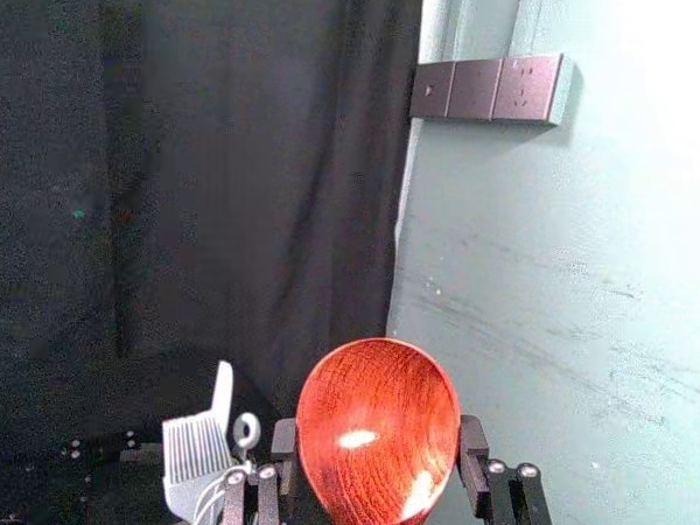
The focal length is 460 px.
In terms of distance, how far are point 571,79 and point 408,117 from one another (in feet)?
0.923

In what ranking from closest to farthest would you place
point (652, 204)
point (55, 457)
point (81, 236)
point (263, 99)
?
point (55, 457) → point (652, 204) → point (81, 236) → point (263, 99)

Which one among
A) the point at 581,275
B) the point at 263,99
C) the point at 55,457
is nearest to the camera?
the point at 55,457

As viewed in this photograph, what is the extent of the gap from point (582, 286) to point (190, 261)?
610 mm

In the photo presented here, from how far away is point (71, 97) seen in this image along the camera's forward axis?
612 mm

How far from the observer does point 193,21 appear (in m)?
0.667

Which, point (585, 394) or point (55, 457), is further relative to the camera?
point (585, 394)

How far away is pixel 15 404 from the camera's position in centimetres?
63.9

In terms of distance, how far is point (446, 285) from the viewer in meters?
0.809

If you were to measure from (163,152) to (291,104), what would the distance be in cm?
21.9

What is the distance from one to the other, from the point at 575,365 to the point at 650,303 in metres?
0.131

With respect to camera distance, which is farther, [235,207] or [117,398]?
[235,207]

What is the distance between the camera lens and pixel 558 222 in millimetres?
648

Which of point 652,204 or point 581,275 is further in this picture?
point 581,275

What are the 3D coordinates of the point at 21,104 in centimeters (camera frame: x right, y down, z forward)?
(-42.8, -20.6, 59.1)

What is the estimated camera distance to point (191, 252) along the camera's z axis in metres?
0.778

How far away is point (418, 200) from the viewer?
853mm

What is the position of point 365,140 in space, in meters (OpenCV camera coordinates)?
(0.028, -0.218, 0.822)

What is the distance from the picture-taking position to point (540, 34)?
65.0cm

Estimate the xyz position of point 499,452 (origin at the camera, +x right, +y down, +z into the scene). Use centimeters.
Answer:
(24.1, 30.5, 73.5)

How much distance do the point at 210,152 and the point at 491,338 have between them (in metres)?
0.543

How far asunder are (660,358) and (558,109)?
0.346m

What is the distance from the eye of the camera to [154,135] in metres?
0.690
